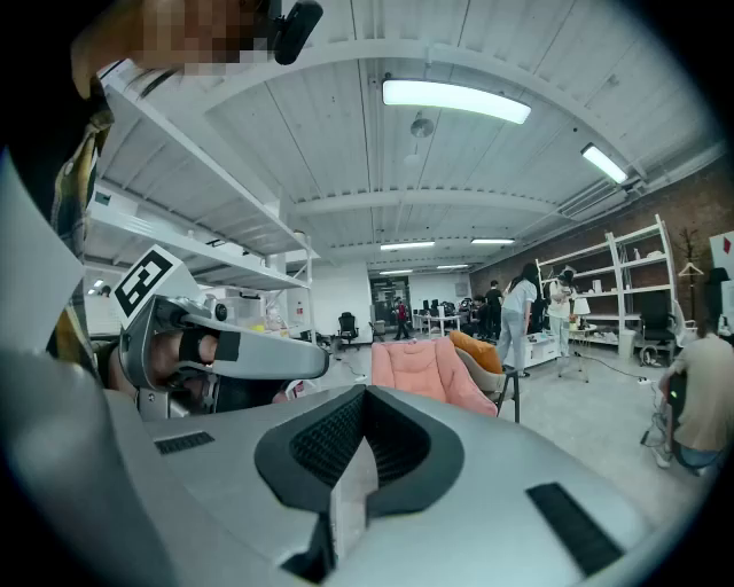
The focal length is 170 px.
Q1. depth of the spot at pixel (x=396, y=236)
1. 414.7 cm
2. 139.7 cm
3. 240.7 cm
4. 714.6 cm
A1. 1

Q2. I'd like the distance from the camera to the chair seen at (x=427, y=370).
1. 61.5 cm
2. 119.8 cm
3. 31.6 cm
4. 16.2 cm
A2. 2

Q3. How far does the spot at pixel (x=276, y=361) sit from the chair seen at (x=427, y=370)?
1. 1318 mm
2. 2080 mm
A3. 1

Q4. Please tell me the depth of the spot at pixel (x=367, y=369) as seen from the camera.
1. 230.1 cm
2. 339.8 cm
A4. 2

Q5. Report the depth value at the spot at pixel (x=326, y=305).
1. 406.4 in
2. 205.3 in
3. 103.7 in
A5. 2

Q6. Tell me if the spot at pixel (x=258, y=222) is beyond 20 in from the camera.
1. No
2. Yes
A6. 2

